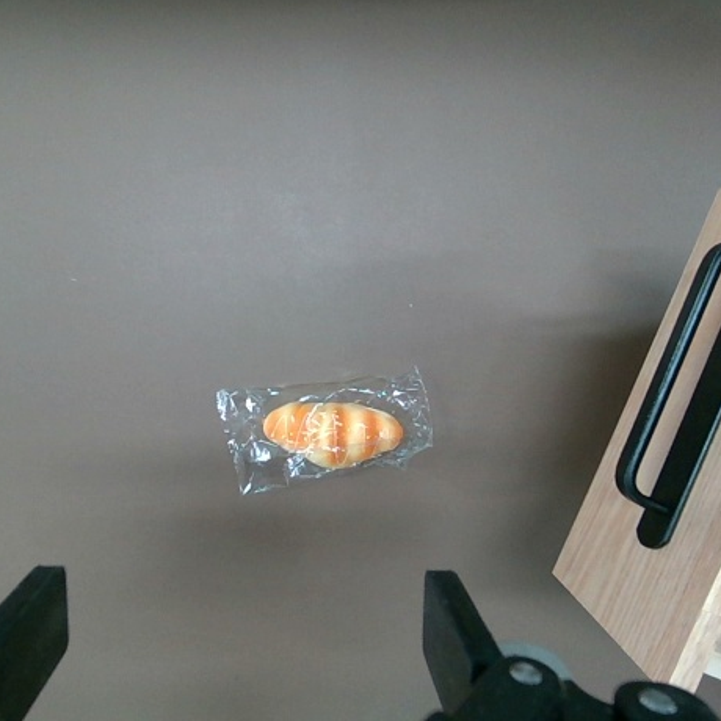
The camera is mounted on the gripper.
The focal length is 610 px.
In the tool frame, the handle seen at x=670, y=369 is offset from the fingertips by 0.23 m right, 0.01 m up and 0.19 m forward.
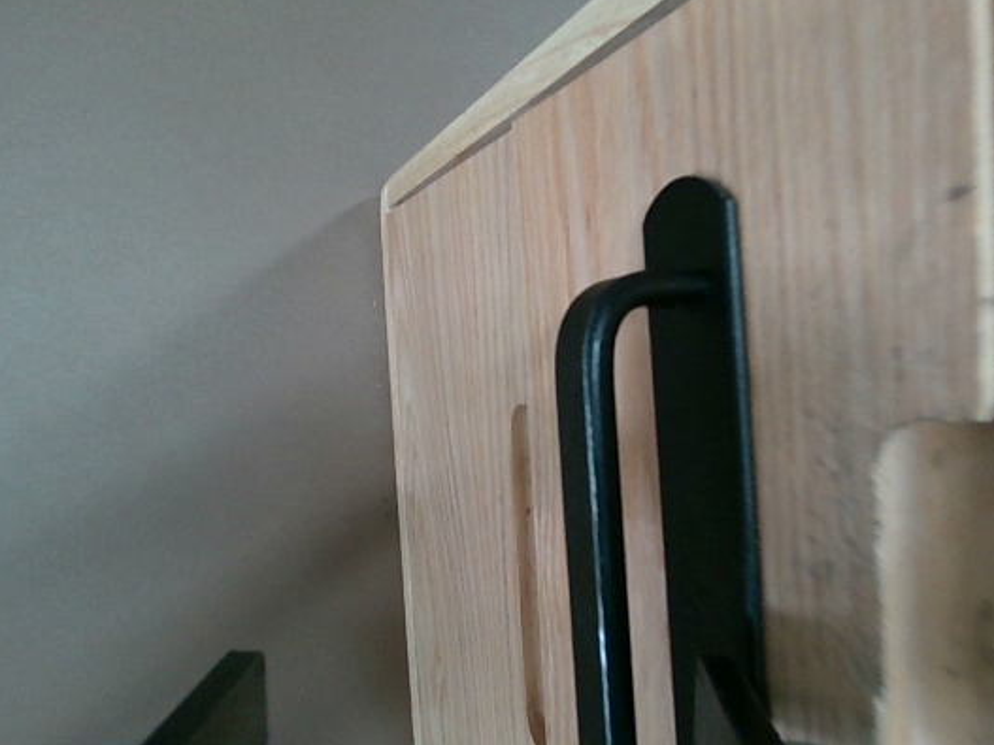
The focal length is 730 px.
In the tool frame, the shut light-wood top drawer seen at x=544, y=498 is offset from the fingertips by 0.02 m right, 0.01 m up and 0.07 m forward.
